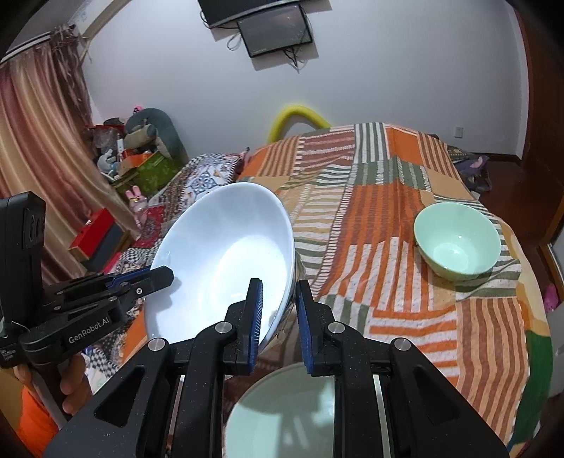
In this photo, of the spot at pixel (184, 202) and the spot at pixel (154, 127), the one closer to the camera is the spot at pixel (184, 202).
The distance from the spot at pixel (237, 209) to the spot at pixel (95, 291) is 15.5cm.
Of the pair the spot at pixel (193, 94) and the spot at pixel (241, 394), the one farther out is the spot at pixel (193, 94).
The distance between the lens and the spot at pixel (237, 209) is 17.2cm.
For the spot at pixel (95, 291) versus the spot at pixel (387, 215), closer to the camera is the spot at pixel (95, 291).
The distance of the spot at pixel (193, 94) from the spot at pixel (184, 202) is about 104.0cm.
